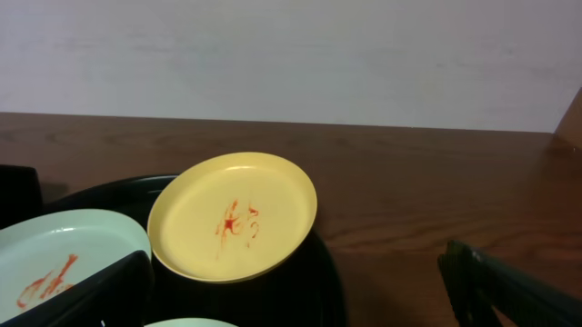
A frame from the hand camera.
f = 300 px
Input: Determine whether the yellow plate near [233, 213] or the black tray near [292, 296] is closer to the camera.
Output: The black tray.
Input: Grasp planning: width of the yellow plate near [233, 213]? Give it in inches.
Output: 6.8 in wide.
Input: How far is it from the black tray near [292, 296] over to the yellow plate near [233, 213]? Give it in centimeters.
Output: 11.4 cm or so.
